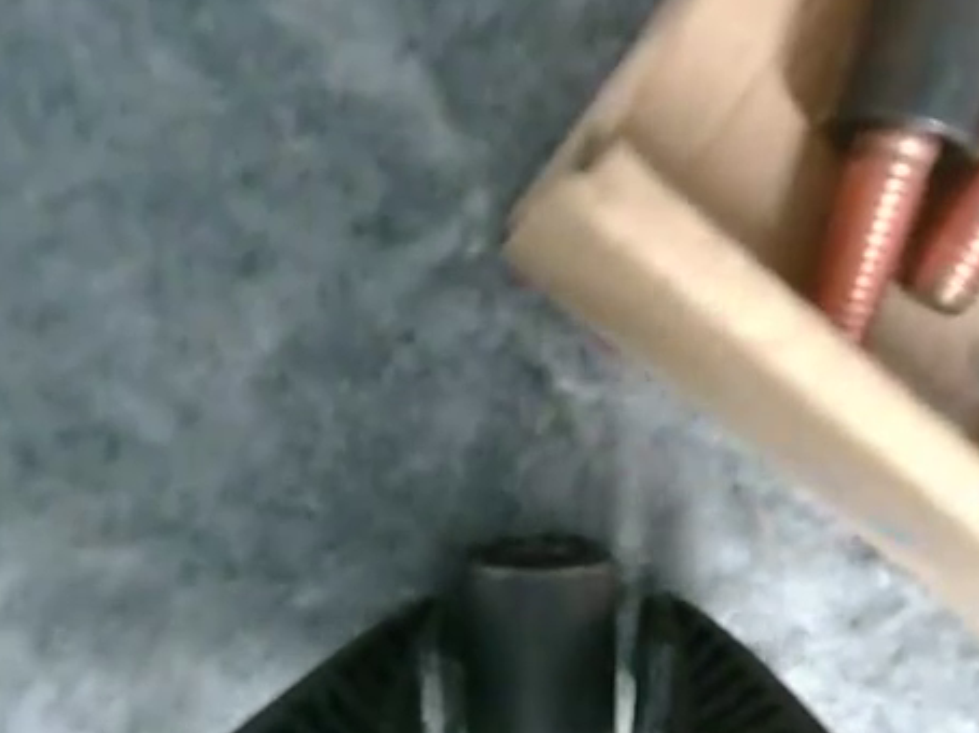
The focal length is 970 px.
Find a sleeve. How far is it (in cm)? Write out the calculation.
Pixel: (538, 714)
Edges: (461, 700), (616, 702)
Span in the image = sqrt((616 - 461)**2 + (702 - 700)**2) = 155 px
True span ~ 1.7 cm
Distance from the camera = focal length * true span / span in the image = 970 * 1.7 / 155 = 10.6 cm
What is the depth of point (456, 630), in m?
0.111
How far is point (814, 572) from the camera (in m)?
0.117
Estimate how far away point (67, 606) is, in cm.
10.9
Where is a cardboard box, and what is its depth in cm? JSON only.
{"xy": [796, 393], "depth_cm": 6.4}
